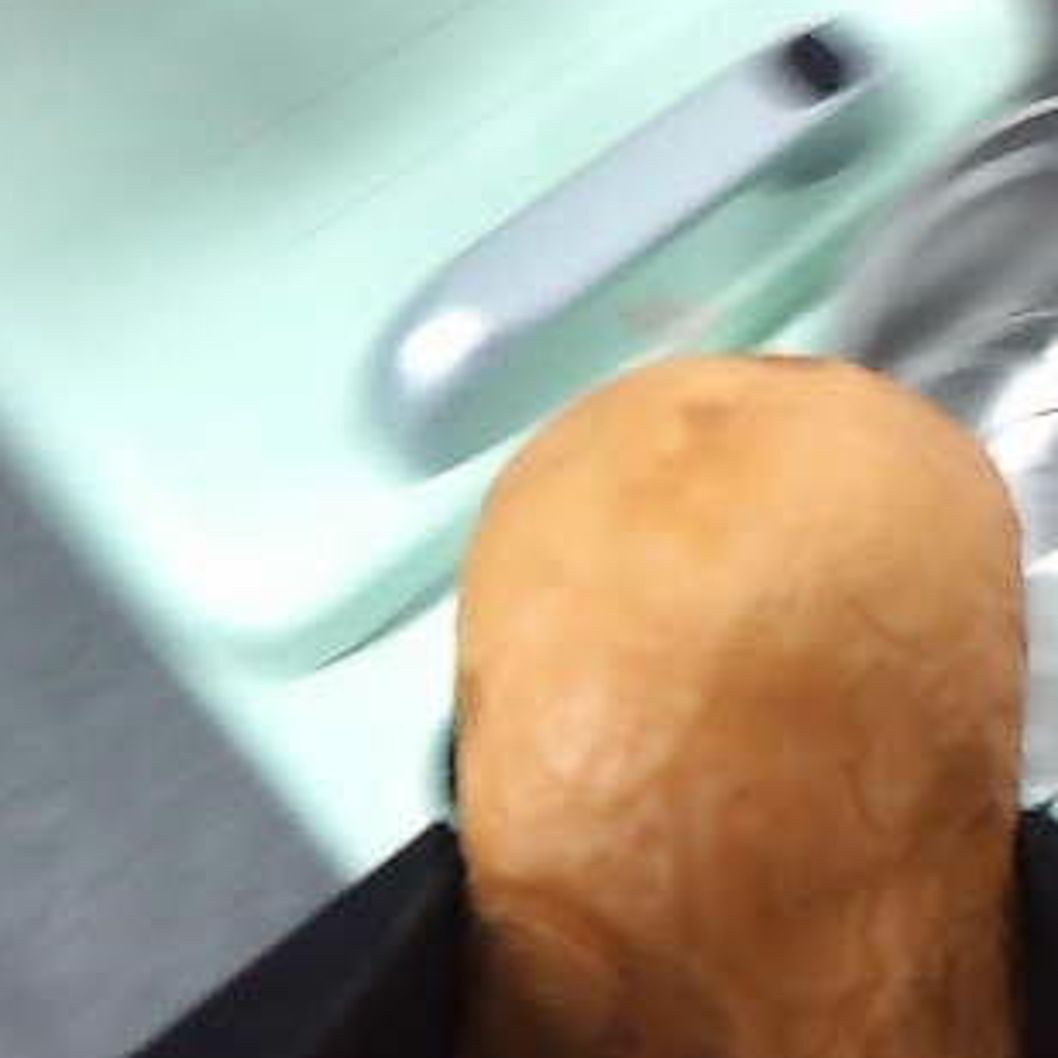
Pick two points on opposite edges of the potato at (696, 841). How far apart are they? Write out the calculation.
True size: about 4.1 cm
Edge pixels: (462, 841), (1015, 841)
Apparent size = 1015 - 462 = 553 px
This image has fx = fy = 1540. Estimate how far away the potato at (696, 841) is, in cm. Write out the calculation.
Distance = focal length * true size / apparent size = 1540 * 4.1 / 553 = 11.4 cm
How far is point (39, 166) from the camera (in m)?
0.331
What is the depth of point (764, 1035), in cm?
10.8
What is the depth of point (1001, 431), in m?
0.362
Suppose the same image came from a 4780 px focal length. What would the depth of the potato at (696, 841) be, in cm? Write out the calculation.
Distance = focal length * true size / apparent size = 4780 * 4.1 / 553 = 35.4 cm
